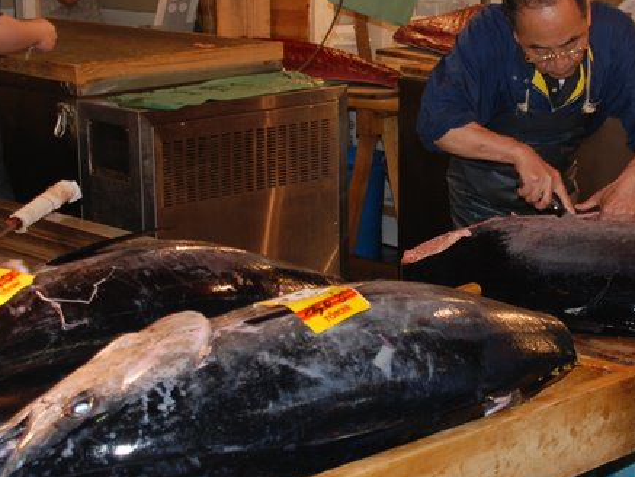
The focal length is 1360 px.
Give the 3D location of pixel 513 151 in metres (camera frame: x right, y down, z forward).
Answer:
(0.60, -0.26, 4.14)

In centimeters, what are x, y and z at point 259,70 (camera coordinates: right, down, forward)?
(-25, -74, 600)

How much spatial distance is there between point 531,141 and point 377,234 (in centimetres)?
284

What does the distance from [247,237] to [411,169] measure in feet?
3.98

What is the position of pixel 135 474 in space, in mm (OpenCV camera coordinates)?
(-257, 335, 1952)

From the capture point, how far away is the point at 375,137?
681cm

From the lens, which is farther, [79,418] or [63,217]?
[63,217]

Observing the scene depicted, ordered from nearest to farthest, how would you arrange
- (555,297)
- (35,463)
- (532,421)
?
(35,463) < (532,421) < (555,297)

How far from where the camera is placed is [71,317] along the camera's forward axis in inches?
92.7

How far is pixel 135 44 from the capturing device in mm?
6180

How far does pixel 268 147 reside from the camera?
560 cm

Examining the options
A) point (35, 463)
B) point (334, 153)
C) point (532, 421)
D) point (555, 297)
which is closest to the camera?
point (35, 463)

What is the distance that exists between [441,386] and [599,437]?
1.49 ft

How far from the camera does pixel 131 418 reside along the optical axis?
1.96 metres

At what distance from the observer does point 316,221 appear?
19.3 ft

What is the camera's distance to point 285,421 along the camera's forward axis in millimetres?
2049

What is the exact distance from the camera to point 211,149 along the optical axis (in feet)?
17.7

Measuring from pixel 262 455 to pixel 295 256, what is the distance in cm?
381

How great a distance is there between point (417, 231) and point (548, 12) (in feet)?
8.77

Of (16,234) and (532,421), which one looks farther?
(16,234)

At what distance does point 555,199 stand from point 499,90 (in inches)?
16.9

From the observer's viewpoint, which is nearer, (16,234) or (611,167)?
(16,234)

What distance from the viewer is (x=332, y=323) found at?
221cm
